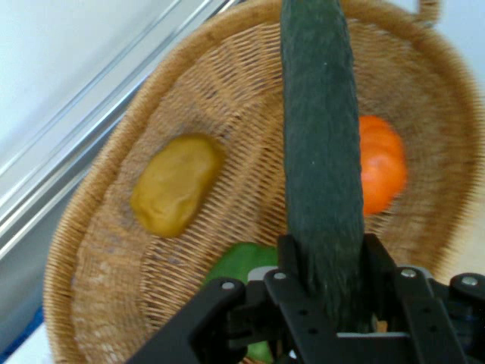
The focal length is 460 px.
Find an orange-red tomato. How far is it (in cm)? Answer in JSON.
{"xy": [381, 164], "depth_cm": 31.6}
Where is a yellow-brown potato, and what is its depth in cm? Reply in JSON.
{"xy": [175, 185], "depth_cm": 35.7}
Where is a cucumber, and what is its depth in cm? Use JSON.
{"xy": [323, 151], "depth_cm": 16.8}
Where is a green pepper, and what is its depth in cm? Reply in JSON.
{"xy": [242, 264], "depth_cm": 34.4}
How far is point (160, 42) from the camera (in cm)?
51.3
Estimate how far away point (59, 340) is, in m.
0.328
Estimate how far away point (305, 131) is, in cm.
17.3
